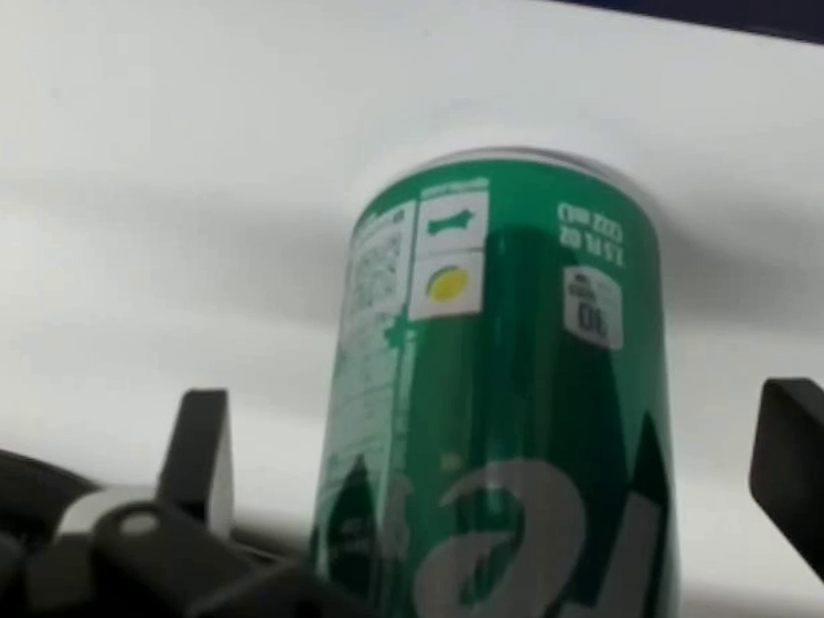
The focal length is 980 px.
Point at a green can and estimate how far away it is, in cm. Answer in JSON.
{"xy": [492, 527], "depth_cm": 13.3}
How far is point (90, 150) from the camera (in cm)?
18.6
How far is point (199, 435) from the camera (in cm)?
14.1
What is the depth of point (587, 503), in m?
0.137
